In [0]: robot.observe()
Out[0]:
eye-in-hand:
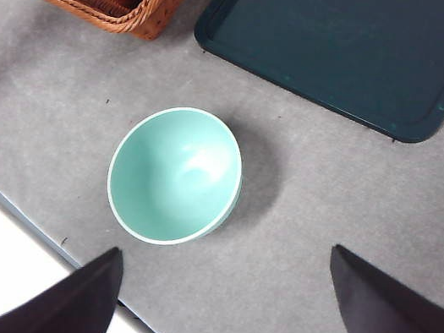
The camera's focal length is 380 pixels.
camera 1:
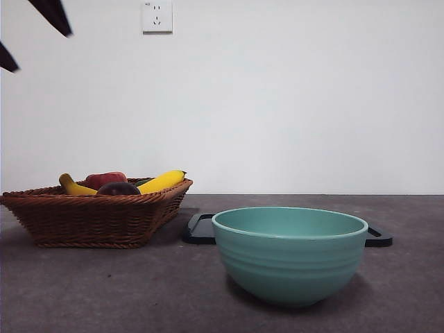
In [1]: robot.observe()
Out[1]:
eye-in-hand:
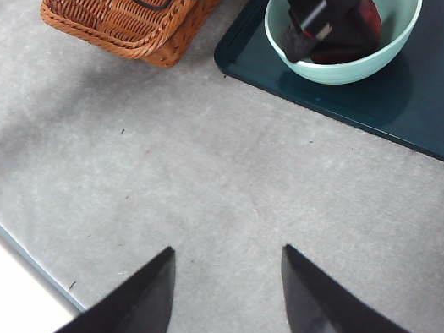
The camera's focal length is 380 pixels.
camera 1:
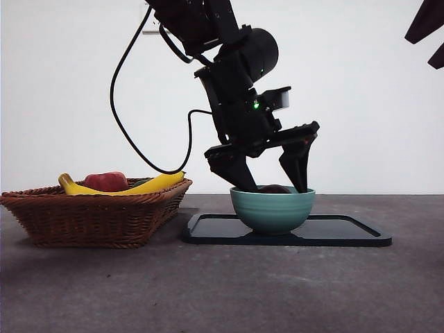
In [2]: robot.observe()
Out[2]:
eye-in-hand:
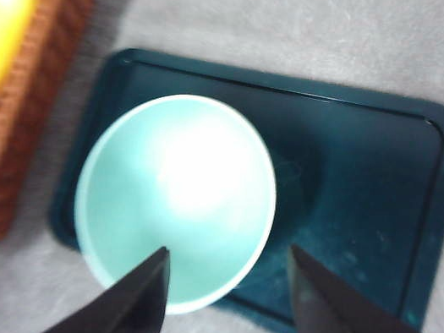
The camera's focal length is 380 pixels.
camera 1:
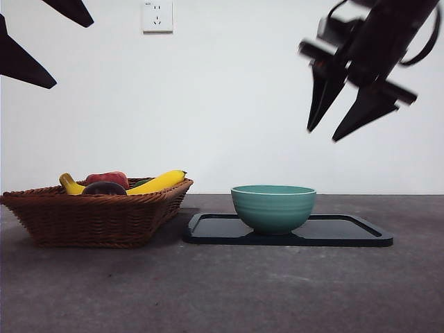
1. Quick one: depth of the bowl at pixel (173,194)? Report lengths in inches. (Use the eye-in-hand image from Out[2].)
10.7 in
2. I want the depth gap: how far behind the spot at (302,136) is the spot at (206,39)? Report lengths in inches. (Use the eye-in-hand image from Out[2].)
1.5 in
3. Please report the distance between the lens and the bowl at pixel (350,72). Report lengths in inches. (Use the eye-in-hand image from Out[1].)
11.4 in
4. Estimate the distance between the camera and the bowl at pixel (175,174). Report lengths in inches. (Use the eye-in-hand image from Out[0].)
14.7 in
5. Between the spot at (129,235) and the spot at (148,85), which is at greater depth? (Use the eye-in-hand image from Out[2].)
the spot at (148,85)
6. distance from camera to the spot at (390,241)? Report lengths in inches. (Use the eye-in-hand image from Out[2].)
8.9 in
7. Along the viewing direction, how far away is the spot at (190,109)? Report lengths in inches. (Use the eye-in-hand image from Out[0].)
13.0 in
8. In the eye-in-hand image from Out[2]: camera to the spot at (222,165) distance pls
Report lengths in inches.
10.2 in
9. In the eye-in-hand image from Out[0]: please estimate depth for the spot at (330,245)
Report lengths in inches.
12.5 in
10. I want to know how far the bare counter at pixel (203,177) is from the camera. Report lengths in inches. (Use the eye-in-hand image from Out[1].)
13.7 in
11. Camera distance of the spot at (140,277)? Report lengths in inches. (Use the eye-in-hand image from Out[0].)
14.0 in
